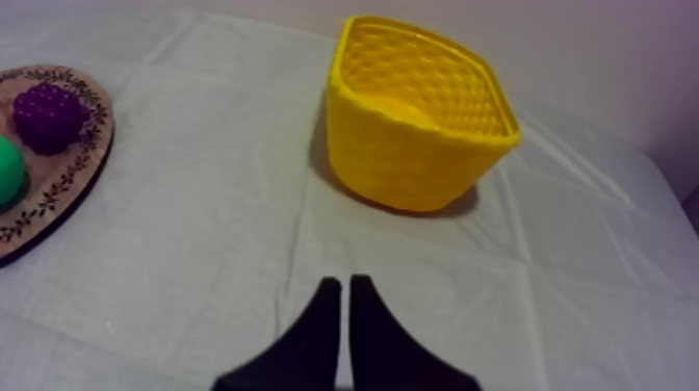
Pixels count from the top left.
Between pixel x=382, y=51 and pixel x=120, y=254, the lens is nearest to pixel x=120, y=254.
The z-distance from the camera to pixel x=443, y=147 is 308 mm.
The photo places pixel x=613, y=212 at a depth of 508 mm.
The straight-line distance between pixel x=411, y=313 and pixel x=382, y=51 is 310 mm.
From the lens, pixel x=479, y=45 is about 610 mm away.
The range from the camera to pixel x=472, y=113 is 441 mm.
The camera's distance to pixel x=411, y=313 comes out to 308 mm.
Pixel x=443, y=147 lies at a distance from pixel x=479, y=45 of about 389 mm.
